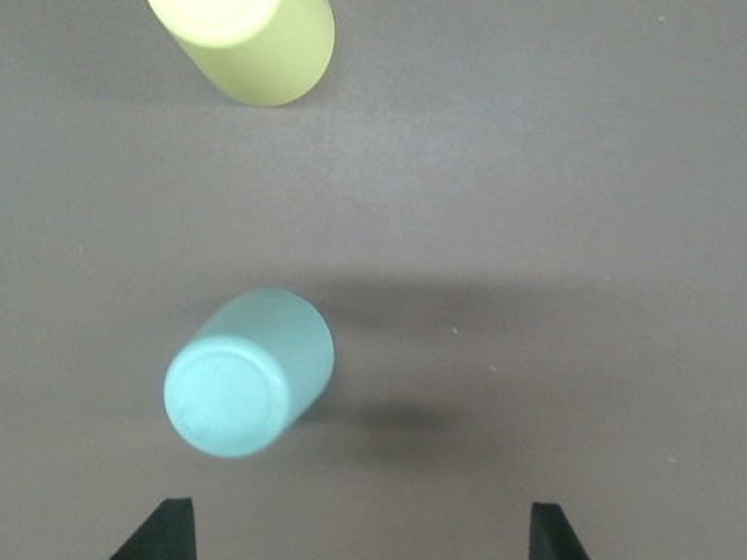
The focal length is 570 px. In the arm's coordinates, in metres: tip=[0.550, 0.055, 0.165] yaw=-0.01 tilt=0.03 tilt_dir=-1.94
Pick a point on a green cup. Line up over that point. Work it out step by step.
Green cup: pixel (248, 373)
Going straight down, the gripper lands at: (387, 369)
Offset right in the picture ≈ -0.056 m
Offset up in the picture ≈ 0.020 m
Picture right, in the arm's axes = (cos(yaw), sin(yaw)) = (cos(-0.01), sin(-0.01)) = (1.000, -0.010)
Picture up, in the arm's axes = (-sin(yaw), cos(yaw)) = (0.010, 1.000)
Move = offset right × picture right + offset up × picture up = -0.056 × (1.000, -0.010) + 0.020 × (0.010, 1.000) = (-0.056, 0.021) m
Target = tip + move = (0.550, 0.055) + (-0.056, 0.021) = (0.494, 0.076) m
Distance to move = √((-0.056)² + 0.021²) = 0.060 m
Lined up already (within 0.02 m)? 0.060 ≥ 0.02, so no
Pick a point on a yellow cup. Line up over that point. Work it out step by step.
Yellow cup: pixel (242, 19)
Going straight down, the gripper lands at: (387, 369)
Offset right in the picture ≈ -0.051 m
Offset up in the picture ≈ 0.164 m
Picture right, in the arm's axes = (cos(yaw), sin(yaw)) = (cos(-0.01), sin(-0.01)) = (1.000, -0.010)
Picture up, in the arm's axes = (-sin(yaw), cos(yaw)) = (0.010, 1.000)
Move = offset right × picture right + offset up × picture up = -0.051 × (1.000, -0.010) + 0.164 × (0.010, 1.000) = (-0.049, 0.165) m
Target = tip + move = (0.550, 0.055) + (-0.049, 0.165) = (0.501, 0.220) m
Distance to move = √((-0.049)² + 0.165²) = 0.172 m
Lined up already (within 0.02 m)? 0.172 ≥ 0.02, so no
